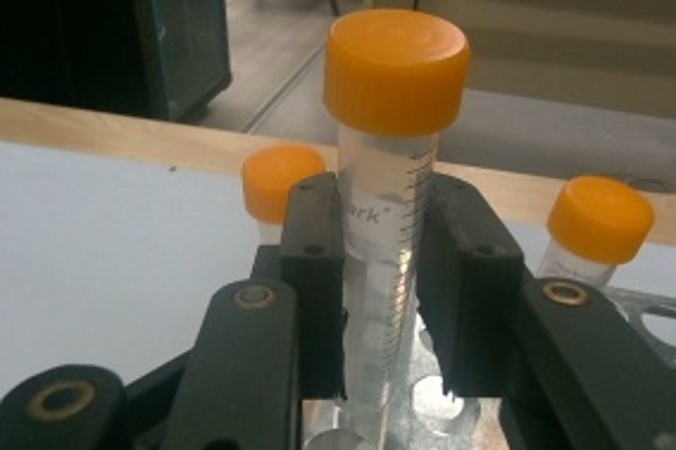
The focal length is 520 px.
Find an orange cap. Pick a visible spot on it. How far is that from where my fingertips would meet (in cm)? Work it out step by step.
Where the fingertips would meet: at (383, 254), depth ≈ 11.2 cm
Orange cap: at (396, 51), depth ≈ 6.6 cm
Ahead = object depth - fingertip depth = 6.6 - 11.2 = -4.6 cm
Right of the fingertips ≈ -0.2 cm
Down from the fingertips ≈ -2.8 cm
Distance = √(ahead² + right² + down²) = √((-4.6)² + (-0.2)² + (-2.8)²) = 5.4 cm
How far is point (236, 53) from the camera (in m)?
2.577
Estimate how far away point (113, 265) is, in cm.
28.2
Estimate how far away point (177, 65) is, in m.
1.615
